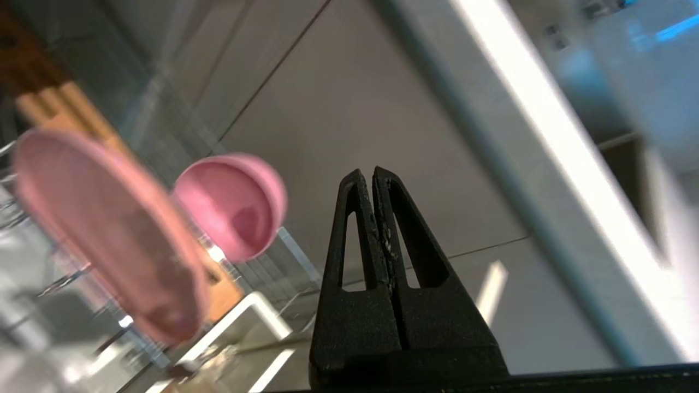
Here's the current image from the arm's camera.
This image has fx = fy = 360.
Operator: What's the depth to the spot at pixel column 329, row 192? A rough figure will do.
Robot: 0.49 m
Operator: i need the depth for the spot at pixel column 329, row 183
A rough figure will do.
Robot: 0.48 m
